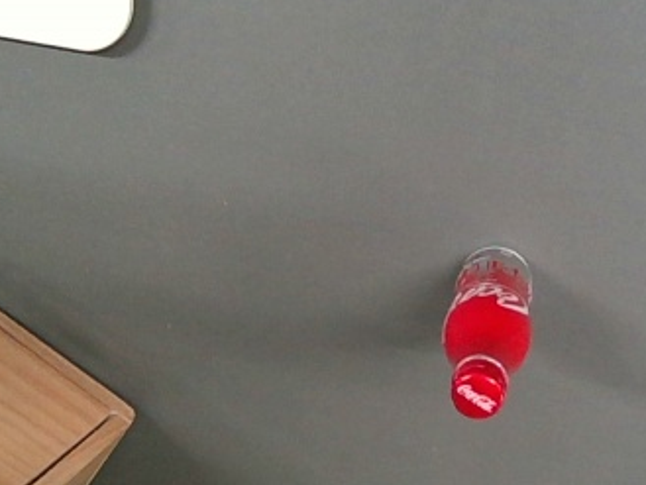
### I want to know how far pixel (293, 181) is from the camera.
a) 12.2 inches
b) 21.7 inches
b)

### need distance pixel (560, 269) to pixel (234, 234)
a) 26.5 inches
b) 15.7 inches
c) 9.3 inches
d) 5.5 inches
c)

### Is the camera more than 11 inches away from pixel (560, 269)?
a) No
b) Yes
b)

### Depth reading at pixel (454, 464)?
a) 48.9 inches
b) 10.6 inches
c) 22.8 inches
c)

### For this image, determine the depth of pixel (470, 179).
a) 20.4 inches
b) 180.0 inches
c) 87.2 inches
d) 42.2 inches
a)

### What distance separates pixel (234, 234) from the camera?
a) 22.6 inches
b) 5.7 inches
c) 45.0 inches
d) 11.4 inches
a)

### What's the distance from my viewpoint to pixel (564, 152)?
a) 42.8 inches
b) 19.6 inches
b)

